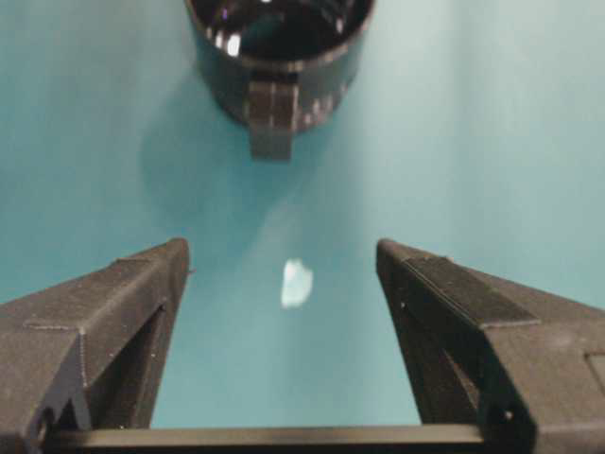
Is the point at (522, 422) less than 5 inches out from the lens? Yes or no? yes
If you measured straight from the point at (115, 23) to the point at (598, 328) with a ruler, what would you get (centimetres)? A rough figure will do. Straight line: 25 centimetres.
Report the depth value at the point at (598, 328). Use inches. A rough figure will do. Estimated at 4 inches.
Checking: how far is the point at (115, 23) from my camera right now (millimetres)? About 275 millimetres.
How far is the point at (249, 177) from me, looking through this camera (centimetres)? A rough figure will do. It's roughly 26 centimetres from the lens.
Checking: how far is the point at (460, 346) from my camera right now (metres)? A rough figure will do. Estimated at 0.11 metres.
